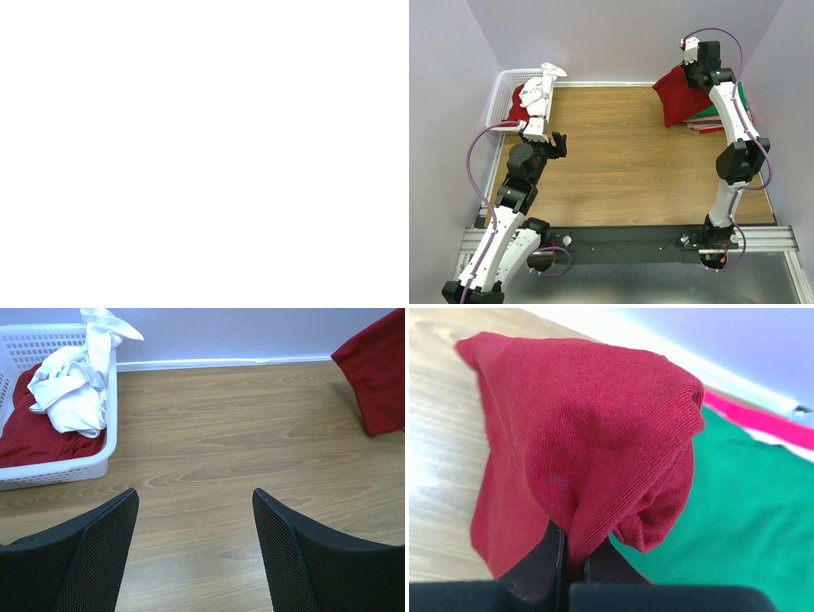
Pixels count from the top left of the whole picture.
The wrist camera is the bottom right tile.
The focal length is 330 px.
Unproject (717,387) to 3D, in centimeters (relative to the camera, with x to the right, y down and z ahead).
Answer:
(14.4, -9.9, 47.0)

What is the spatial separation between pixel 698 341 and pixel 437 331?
30.3cm

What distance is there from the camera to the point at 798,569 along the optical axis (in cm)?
32.5

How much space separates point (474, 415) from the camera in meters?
0.366

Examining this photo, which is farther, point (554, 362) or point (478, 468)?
point (478, 468)

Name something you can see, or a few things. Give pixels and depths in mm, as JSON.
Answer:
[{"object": "green shirt", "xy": [744, 526], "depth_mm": 328}]

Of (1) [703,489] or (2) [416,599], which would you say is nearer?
(2) [416,599]

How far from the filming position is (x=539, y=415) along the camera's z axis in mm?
105

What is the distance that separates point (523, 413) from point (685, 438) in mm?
56

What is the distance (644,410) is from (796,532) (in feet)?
1.039

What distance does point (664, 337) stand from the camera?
431 millimetres

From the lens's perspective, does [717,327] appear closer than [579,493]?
No

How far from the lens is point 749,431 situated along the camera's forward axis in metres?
0.358

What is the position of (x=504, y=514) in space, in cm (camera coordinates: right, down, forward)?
(-6.3, 3.2, 19.2)

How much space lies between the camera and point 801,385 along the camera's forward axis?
0.452 meters

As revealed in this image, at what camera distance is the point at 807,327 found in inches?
13.65

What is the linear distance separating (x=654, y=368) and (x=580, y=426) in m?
0.029

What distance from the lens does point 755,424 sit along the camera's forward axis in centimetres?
39.7
